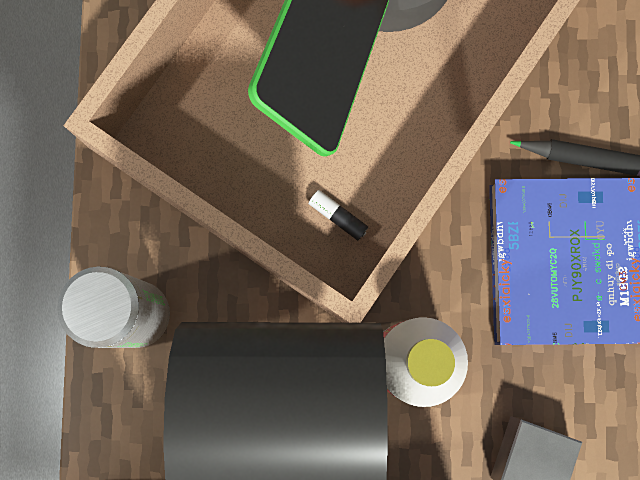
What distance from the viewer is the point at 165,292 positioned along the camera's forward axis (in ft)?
2.39

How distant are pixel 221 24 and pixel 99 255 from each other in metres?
0.21

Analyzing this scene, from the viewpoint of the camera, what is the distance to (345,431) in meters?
0.44

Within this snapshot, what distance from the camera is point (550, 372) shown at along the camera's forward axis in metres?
0.72

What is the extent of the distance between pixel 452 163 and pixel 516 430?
0.20 metres

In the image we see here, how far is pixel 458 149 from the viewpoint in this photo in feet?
2.19

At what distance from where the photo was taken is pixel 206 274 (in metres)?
0.73

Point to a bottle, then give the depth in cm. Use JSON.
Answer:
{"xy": [424, 361], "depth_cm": 57.8}

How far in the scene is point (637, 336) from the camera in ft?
2.30

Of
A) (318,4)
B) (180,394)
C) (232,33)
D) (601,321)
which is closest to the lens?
(180,394)

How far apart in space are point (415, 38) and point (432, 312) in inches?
8.86

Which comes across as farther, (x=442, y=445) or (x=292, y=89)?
(x=442, y=445)

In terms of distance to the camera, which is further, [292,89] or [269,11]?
[269,11]

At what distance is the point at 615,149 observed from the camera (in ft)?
2.44

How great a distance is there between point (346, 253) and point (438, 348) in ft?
0.56

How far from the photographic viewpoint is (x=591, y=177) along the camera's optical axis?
74.0cm

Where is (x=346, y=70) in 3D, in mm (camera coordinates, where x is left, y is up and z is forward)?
(-19, 121, 653)

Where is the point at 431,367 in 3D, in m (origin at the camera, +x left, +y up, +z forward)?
(-0.071, -0.081, 0.578)
